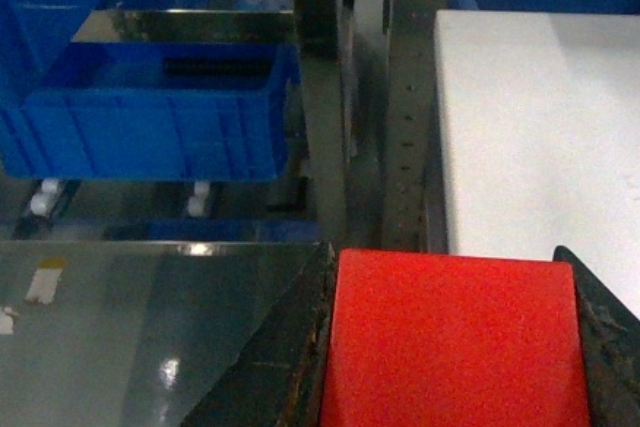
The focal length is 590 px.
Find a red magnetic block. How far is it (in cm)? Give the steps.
Pixel: (452, 359)
Edges: (329, 359), (580, 359)
Apparent span = 580 - 329 = 251 px
Actual span ≈ 3.4 cm
Distance = focal length * actual span / apparent span = 590 * 3.4 / 251 = 8.0 cm
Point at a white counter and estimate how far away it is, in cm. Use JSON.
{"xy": [639, 146], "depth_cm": 35.7}
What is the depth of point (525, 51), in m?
0.408
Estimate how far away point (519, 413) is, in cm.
7.4
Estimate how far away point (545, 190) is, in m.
0.334
